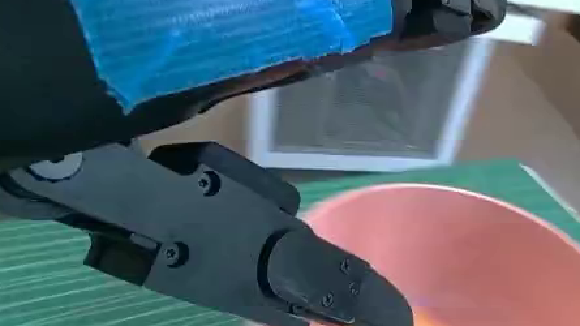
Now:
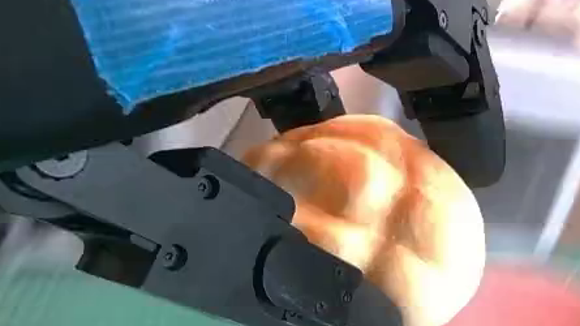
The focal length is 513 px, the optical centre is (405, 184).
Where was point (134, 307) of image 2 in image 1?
out of view
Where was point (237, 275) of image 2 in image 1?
on the gripper
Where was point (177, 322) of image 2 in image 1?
[27, 306]
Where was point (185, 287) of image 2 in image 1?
on the gripper
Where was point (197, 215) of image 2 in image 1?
on the gripper
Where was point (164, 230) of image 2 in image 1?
on the gripper
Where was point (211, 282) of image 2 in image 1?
on the gripper
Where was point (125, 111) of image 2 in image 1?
on the gripper
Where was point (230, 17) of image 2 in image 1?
on the gripper
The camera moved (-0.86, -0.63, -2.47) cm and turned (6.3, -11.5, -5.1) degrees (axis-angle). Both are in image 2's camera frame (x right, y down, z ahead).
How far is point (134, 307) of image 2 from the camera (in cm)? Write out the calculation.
In image 1: out of view, so can't triangulate
Estimated depth ≈ 36.1 cm
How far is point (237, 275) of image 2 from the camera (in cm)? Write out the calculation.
In image 1: it moves with the camera, so can't triangulate
Estimated depth ≈ 8.6 cm
